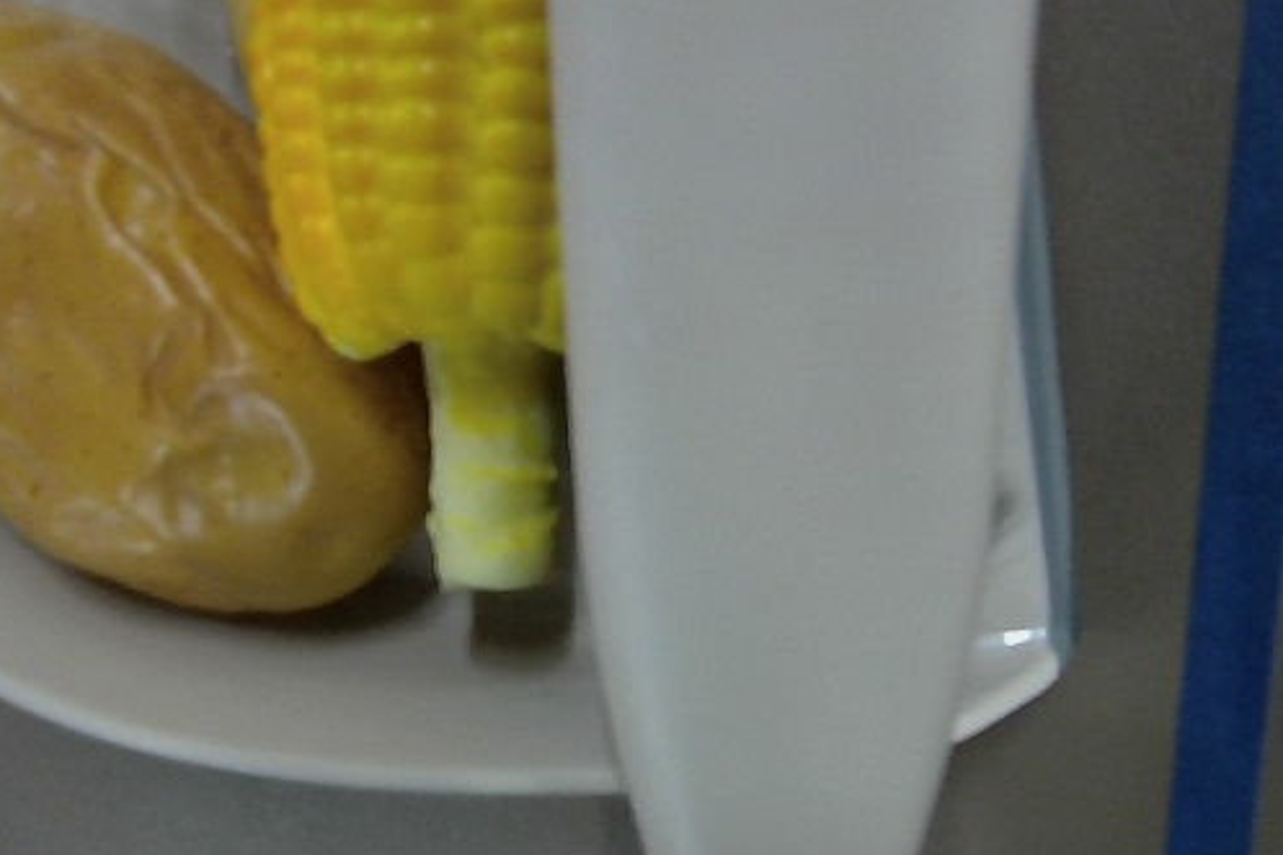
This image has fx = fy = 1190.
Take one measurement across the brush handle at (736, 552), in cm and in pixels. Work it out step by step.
True size ≈ 3.0 cm
Opposite edges: (584, 552), (979, 552)
Apparent size = 979 - 584 = 395 px
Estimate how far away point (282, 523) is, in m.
0.15
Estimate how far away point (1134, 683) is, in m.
0.15
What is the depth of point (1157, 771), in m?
0.15
